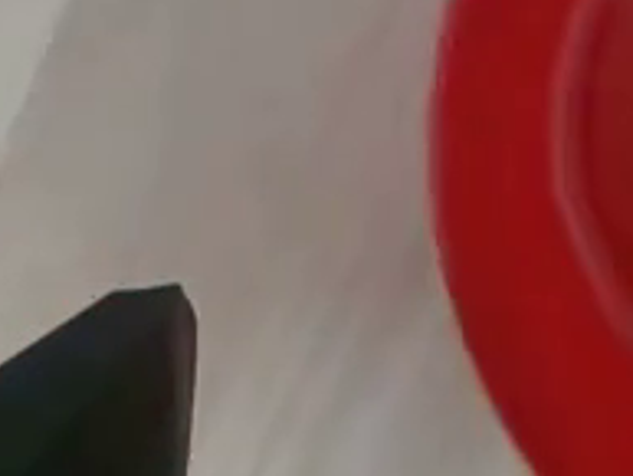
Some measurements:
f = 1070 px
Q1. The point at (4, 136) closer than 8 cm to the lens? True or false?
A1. False.

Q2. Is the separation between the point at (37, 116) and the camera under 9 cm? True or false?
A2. False.

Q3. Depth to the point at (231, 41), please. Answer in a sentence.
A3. Its depth is about 16 cm.

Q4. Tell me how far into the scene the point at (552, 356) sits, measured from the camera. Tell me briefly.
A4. About 15 cm.

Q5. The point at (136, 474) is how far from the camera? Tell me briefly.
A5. Maybe 9 cm.

